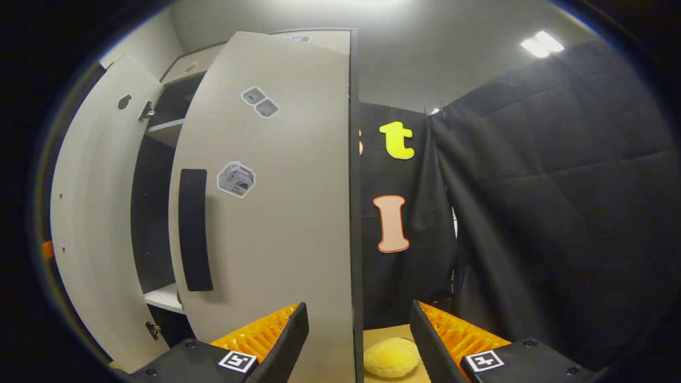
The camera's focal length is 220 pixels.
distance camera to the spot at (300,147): 12.3 in
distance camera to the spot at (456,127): 39.0 in
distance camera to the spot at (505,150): 26.7 in
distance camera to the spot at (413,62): 46.5 in
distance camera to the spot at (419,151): 45.8 in
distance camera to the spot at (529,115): 21.4 in
